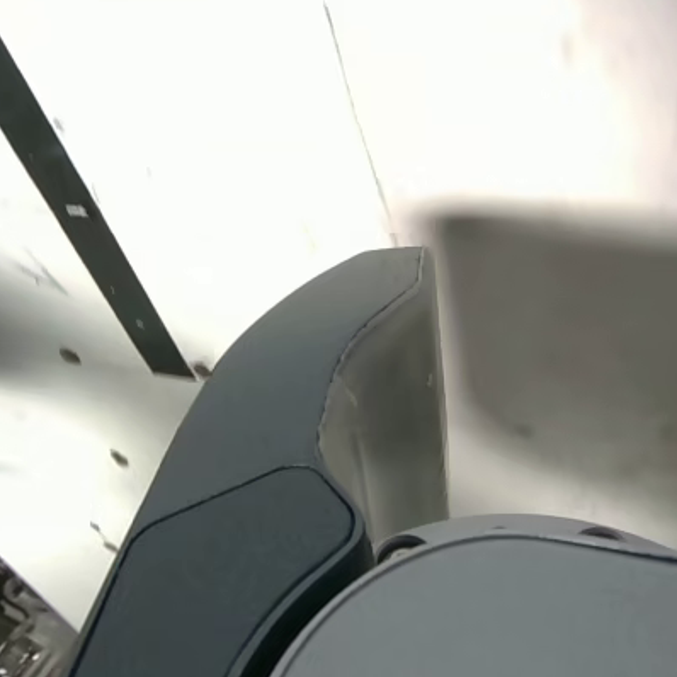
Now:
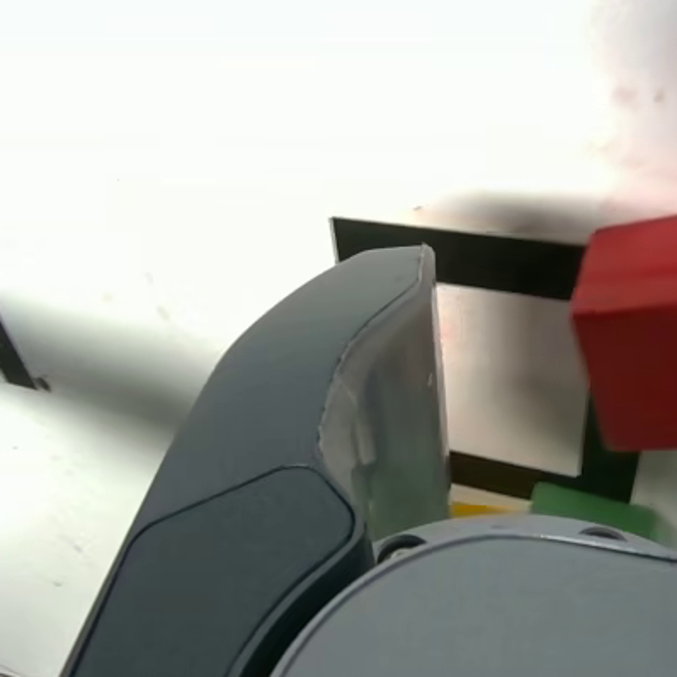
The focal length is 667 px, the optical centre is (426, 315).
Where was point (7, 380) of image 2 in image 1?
[153, 369]
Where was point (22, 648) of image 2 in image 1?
hidden
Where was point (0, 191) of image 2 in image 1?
[139, 82]
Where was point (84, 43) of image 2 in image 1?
out of view
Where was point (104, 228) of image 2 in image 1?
[307, 115]
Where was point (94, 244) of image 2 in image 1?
[288, 145]
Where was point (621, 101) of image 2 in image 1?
out of view
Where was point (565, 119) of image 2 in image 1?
out of view
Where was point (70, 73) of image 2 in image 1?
out of view
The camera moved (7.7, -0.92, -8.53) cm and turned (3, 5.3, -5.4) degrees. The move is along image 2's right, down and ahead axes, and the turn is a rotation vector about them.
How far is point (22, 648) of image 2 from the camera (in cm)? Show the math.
Same point in image 1: hidden, so can't triangulate
Depth by eye ≈ 56.2 cm
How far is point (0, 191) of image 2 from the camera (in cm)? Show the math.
Same point in image 1: (139, 82)
Lens distortion: small
With the camera's turn undone = (139, 82) rotated by (-3, -5.3, 5.4) degrees = (91, 82)
Parallax in y = 82 - 191 = -109 px
Pixels from centre = 82 - 315 = -233 px
Depth = (focal length * move down - pixels from centre * move ahead) / parallax = (667 * (-0.92) - (-233) * (-8.53)) / (-109) = (-613.64 - 1987.49) / (-109) = -2601.13 / (-109) = 23.9 cm
